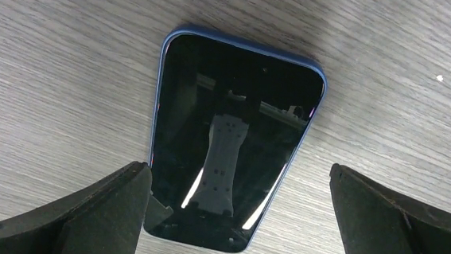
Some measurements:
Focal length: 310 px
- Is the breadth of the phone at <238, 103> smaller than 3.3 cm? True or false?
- False
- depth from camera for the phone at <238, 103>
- Around 0.148 m
